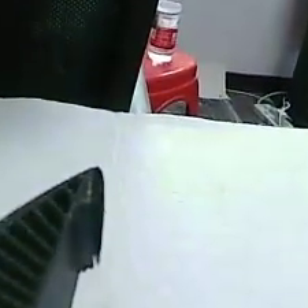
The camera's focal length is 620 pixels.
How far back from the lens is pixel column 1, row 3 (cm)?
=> 52.1 centimeters
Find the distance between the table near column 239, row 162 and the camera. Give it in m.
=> 0.466 meters
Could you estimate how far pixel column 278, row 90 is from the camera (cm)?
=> 230.7 centimeters
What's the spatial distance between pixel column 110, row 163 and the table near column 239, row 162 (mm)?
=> 100 millimeters
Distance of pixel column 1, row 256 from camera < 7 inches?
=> yes
